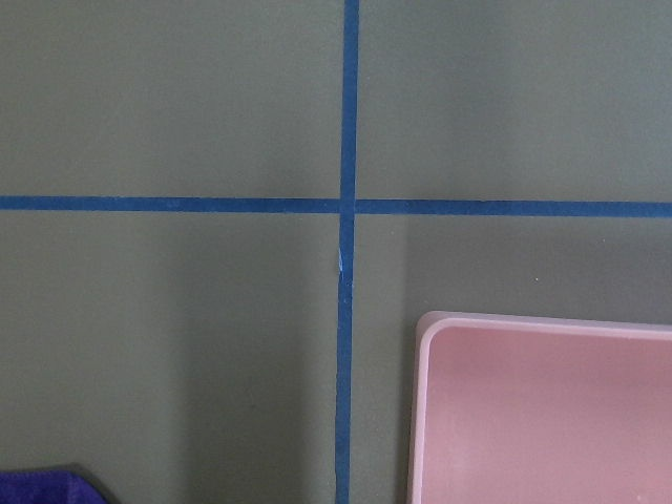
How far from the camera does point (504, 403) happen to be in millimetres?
321

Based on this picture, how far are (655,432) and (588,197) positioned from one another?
0.517ft

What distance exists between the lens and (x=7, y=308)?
348 mm

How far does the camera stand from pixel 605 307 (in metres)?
0.320

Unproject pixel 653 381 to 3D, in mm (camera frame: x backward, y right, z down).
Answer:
(-313, 205, 85)

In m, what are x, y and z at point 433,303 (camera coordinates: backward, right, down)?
(-0.328, 0.065, 0.036)

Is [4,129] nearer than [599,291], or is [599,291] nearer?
[599,291]

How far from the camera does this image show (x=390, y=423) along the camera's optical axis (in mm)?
330

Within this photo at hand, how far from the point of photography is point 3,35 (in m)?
0.346

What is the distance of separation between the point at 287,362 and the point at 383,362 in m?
0.066

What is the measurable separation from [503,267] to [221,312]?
19.5cm

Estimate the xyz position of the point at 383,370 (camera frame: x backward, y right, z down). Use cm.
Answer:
(-33.1, 3.2, 8.2)

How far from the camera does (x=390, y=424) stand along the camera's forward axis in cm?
33.0

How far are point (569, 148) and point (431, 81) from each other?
10.2 centimetres

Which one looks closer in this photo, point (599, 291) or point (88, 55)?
point (599, 291)

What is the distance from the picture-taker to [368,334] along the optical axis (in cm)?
33.1

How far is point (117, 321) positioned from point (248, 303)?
3.73 inches

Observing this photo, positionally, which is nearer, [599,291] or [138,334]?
[599,291]

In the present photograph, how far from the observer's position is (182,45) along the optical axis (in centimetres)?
33.8

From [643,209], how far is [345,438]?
0.250 meters

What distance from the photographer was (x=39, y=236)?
0.346 meters
